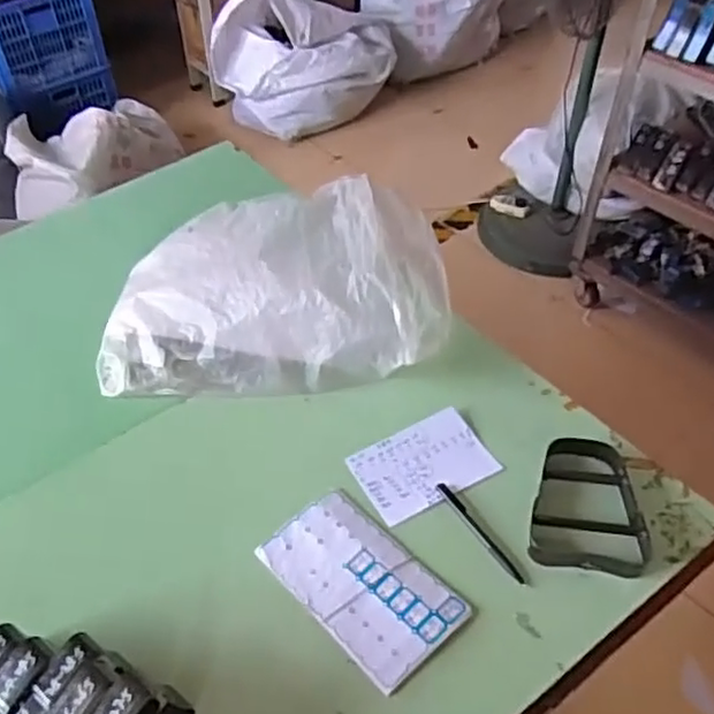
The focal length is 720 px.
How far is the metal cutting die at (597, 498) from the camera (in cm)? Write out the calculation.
Endpoints: (590, 439), (590, 570)
Physical size ≈ 14.6 cm
Apparent size = 570 - 439 = 131 px
Depth = focal length × physical size / apparent size = 720 × 14.6 / 131 = 80.2 cm
